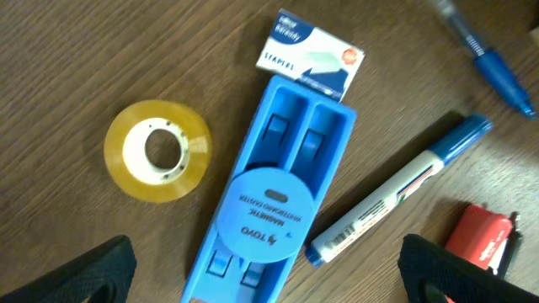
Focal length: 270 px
hand-frame displacement to the blue cap at (448,148)	4 in right, 0 in up, 3 in forward.
the blue-and-white marker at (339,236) forward offset from fingertips along the approach axis	2 in.
remaining stroke from the fingertips to the blue plastic moulding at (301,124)	3 in.
measured fingertip distance to the small white-and-blue box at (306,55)	4 in.
the blue-and-white marker side relative to gripper (left/right)	Right.
